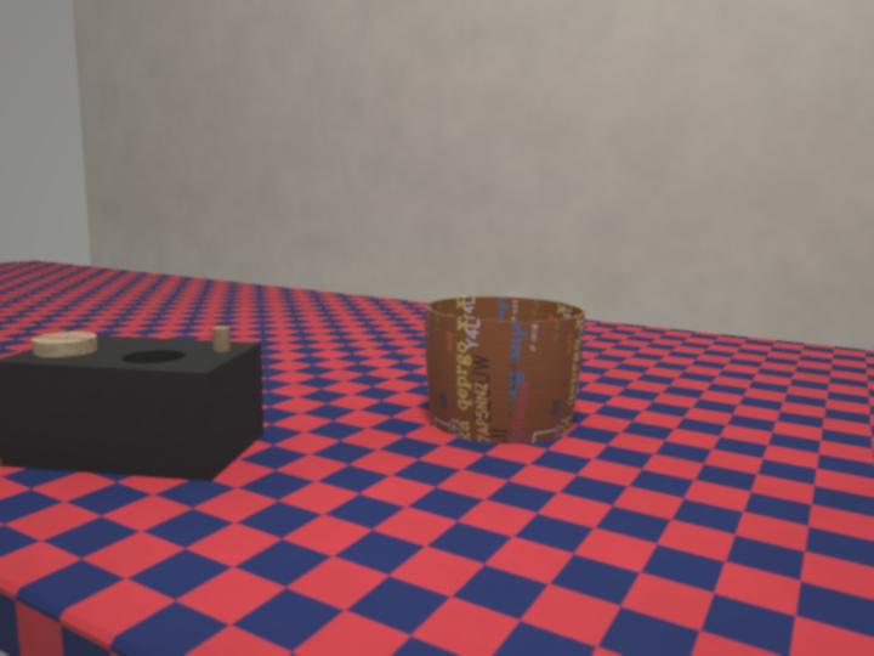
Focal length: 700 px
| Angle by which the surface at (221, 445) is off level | 90° |
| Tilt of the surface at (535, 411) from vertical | 6° |
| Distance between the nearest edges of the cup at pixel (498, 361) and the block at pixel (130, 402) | 9 cm |
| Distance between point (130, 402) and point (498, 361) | 18 cm |
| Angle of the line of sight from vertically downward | 79° |
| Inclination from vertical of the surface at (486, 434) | 9° |
